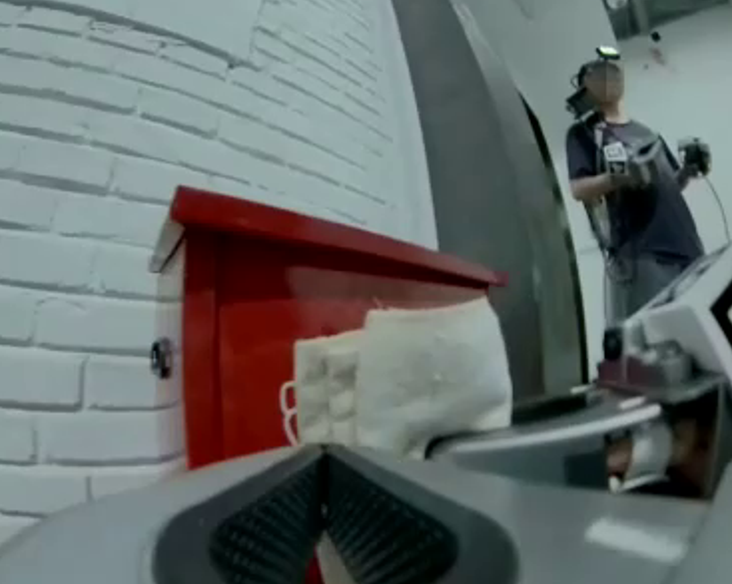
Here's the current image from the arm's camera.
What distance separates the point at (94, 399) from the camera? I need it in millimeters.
231 millimeters
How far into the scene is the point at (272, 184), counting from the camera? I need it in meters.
0.440 meters
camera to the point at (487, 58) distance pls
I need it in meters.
0.715 meters
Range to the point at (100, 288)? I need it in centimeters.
25.3 centimeters
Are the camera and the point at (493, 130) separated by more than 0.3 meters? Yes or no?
yes
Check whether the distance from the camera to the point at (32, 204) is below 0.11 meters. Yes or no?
no
